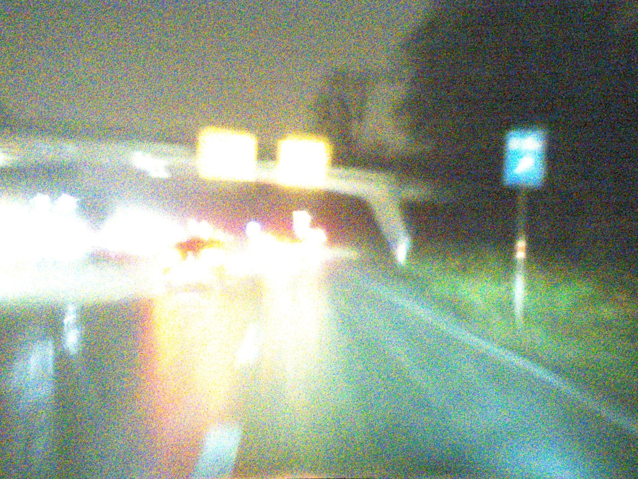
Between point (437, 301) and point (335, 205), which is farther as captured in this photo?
point (335, 205)

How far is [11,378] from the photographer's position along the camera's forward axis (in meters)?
6.92

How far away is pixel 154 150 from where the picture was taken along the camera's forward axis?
42.5 metres

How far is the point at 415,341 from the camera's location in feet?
31.6

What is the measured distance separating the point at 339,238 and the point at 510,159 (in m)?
35.5

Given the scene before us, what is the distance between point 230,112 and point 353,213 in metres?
11.1

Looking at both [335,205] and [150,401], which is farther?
[335,205]

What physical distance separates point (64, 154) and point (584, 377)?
40.8m

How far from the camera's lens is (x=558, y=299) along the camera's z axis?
1482 cm

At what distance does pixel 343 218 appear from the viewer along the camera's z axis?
153ft

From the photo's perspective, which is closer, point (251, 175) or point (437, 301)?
point (437, 301)

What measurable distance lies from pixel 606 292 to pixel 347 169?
3388 cm

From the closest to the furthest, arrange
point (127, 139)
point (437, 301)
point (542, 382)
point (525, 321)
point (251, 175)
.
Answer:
point (542, 382) → point (525, 321) → point (437, 301) → point (127, 139) → point (251, 175)

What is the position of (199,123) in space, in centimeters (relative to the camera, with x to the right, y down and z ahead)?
(-801, -740, 4344)

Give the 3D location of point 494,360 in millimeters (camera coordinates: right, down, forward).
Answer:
(2213, 1457, 8101)

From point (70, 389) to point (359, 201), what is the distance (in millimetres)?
40723

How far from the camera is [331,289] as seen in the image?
47.0 meters

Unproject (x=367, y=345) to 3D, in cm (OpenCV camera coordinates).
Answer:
(69, 145, 921)

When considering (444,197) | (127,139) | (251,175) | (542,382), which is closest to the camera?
(542,382)

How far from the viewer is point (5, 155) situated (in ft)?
135

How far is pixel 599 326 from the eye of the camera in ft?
35.9

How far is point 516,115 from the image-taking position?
11.2m

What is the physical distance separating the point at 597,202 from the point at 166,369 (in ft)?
36.2
